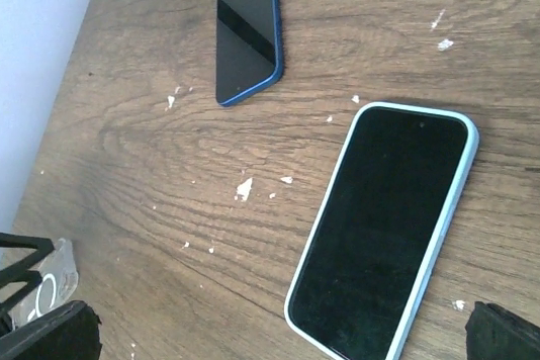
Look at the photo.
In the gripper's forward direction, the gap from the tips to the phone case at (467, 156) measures 11.9 cm.
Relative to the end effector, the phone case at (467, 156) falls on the right.
